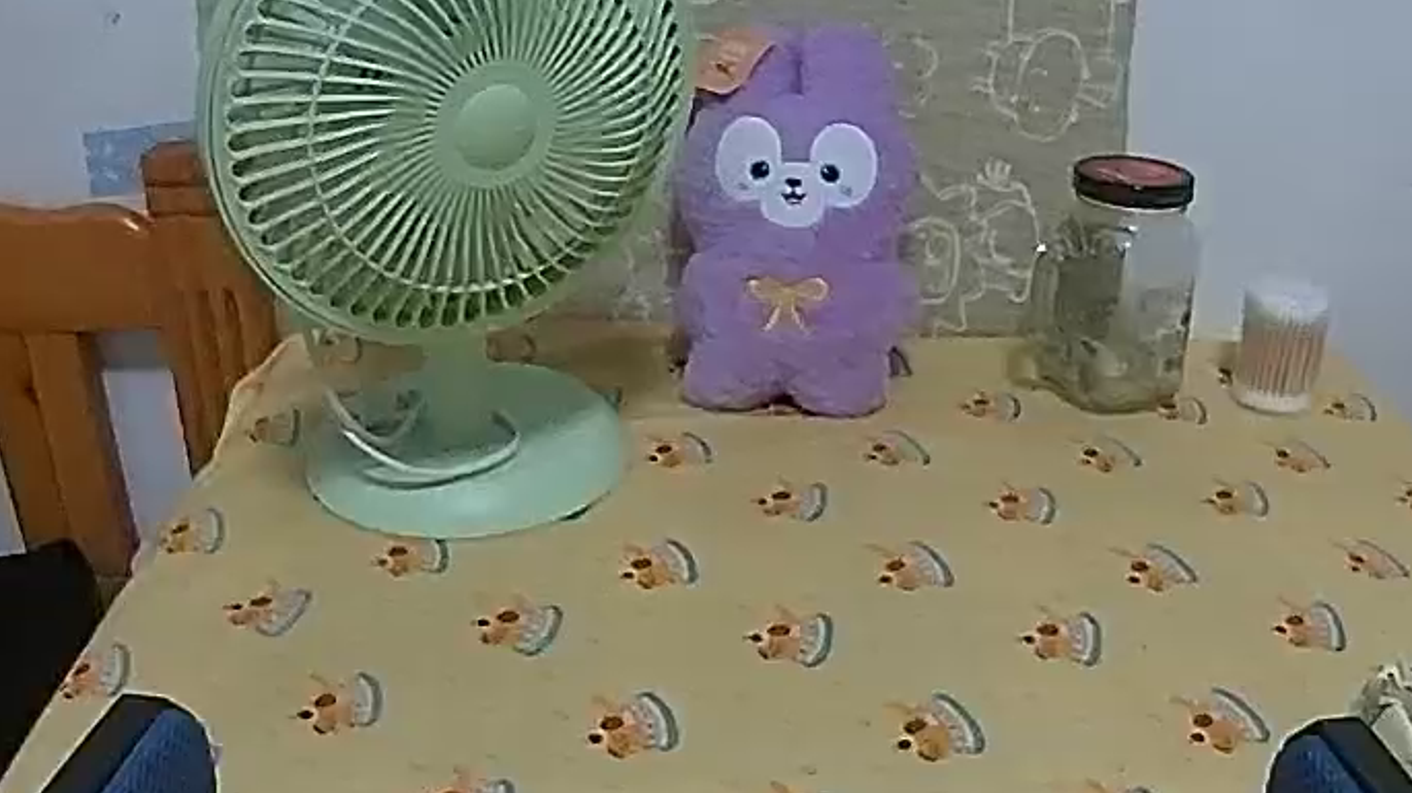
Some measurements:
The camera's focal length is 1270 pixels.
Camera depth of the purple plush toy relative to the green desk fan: farther.
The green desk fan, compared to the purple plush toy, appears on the left side in the image.
